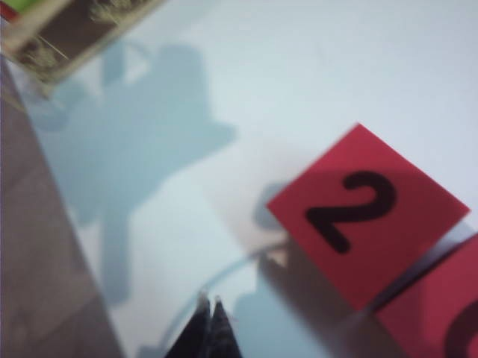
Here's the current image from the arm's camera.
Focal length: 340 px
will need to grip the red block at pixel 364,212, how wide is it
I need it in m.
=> 0.049 m
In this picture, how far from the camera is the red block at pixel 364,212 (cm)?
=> 12.0 cm
